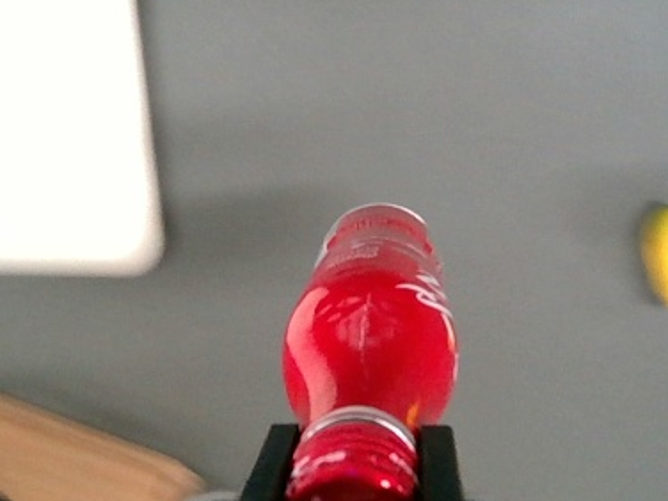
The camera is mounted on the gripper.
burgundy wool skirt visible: No
depth at the surface at (475, 157): 0.474 m
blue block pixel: Not found
